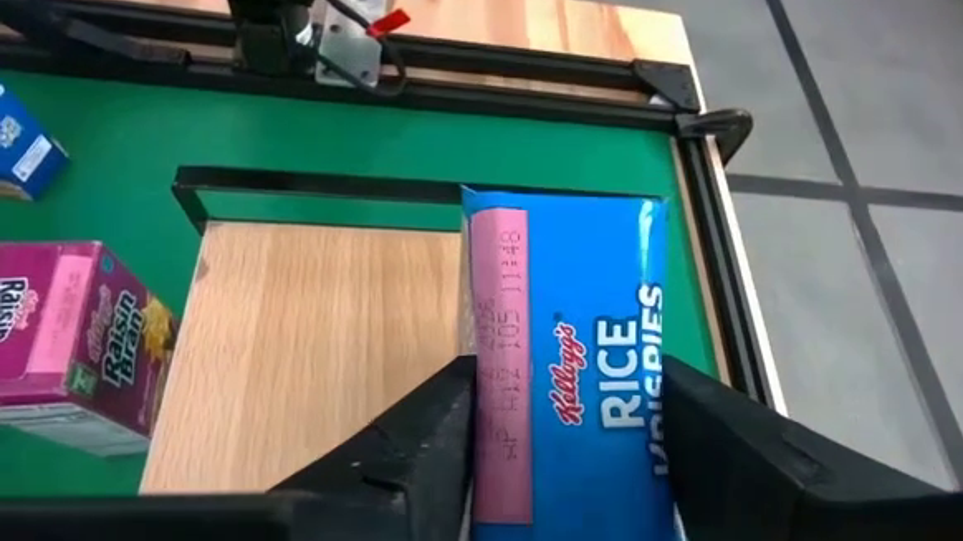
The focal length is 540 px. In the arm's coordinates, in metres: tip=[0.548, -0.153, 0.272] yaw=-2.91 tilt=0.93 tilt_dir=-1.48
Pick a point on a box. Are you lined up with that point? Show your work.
Box: pixel (75, 343)
Going straight down, the gripper lands at: (576, 385)
Gap right in the picture ≈ -0.177 m
Gap up in the picture ≈ 0.058 m
Picture right, in the arm's axes = (cos(yaw), sin(yaw)) = (cos(-2.91), sin(-2.91)) = (-0.973, -0.230)
Picture up, in the arm's axes = (-sin(yaw), cos(yaw)) = (0.230, -0.973)
Move = gap right · picture right + gap up · picture up = -0.177 · (-0.973, -0.230) + 0.058 · (0.230, -0.973) = (0.186, -0.016) m
Goal = tip + move = (0.548, -0.153) + (0.186, -0.016) = (0.734, -0.169) m
Length of the move = √(0.186² + (-0.016)²) = 0.187 m
Lined up (within 0.02 m)? 0.187 ≥ 0.02, so no
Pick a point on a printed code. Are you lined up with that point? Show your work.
Printed code: pixel (495, 411)
Going straight down, the gripper lands at: (576, 385)
Gap right in the picture ≈ -0.017 m
Gap up in the picture ≈ -0.011 m
Picture right, in the arm's axes = (cos(yaw), sin(yaw)) = (cos(-2.91), sin(-2.91)) = (-0.973, -0.230)
Picture up, in the arm's axes = (-sin(yaw), cos(yaw)) = (0.230, -0.973)
Move = gap right · picture right + gap up · picture up = -0.017 · (-0.973, -0.230) + (-0.011) · (0.230, -0.973) = (0.014, 0.015) m
Goal = tip + move = (0.548, -0.153) + (0.014, 0.015) = (0.562, -0.138) m
Length of the move = √(0.014² + 0.015²) = 0.021 m
Lined up (within 0.02 m)? 0.021 ≥ 0.02, so no
